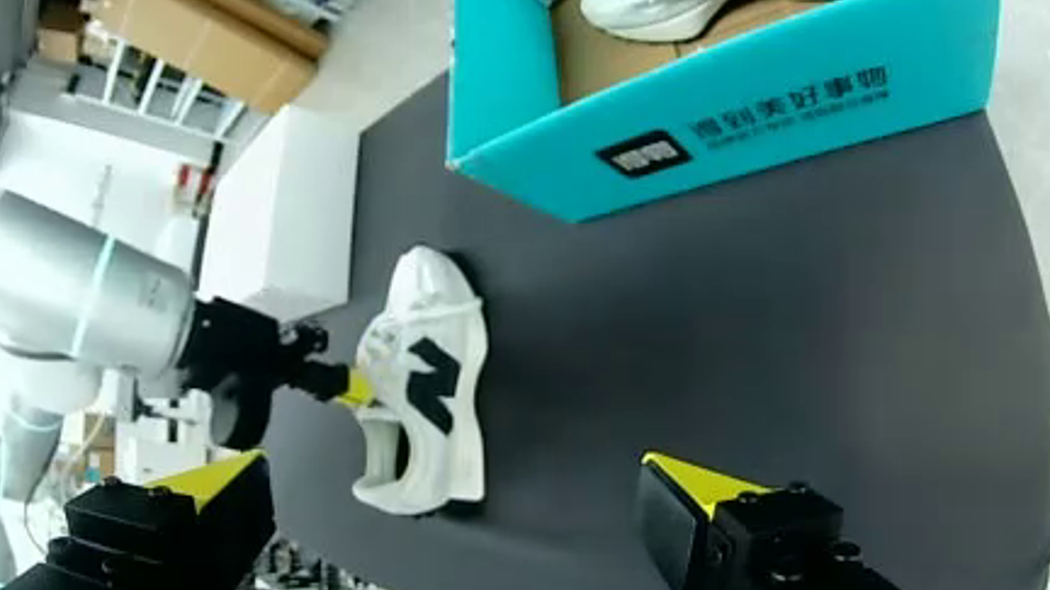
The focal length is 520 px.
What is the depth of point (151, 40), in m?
2.95
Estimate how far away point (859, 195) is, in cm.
28.2
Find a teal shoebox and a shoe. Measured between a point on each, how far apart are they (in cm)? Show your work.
Teal shoebox: at (710, 115), depth ~ 28.4 cm
Shoe: at (424, 345), depth ~ 50.5 cm
Offset across the image ~ 25.6 cm
Depth offset = 50.5 - 28.4 = 22.1 cm
Total distance = sqrt(offset across the image**2 + depth offset**2) = sqrt(25.6**2 + 22.1**2) = 33.8 cm
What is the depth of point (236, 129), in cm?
453.9
